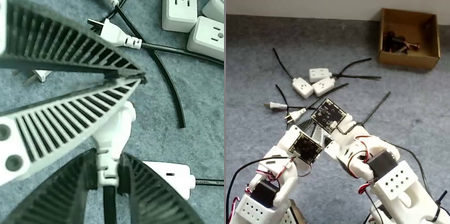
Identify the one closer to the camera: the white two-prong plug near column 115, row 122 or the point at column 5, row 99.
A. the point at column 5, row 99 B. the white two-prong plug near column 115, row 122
B.
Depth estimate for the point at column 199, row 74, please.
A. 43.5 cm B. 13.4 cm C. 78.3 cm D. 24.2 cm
D.
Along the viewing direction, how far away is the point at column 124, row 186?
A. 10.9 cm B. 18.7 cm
A.
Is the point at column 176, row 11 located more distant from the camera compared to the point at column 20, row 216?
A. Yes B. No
A.
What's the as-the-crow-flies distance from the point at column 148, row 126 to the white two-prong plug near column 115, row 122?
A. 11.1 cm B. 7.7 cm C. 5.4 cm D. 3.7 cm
A.
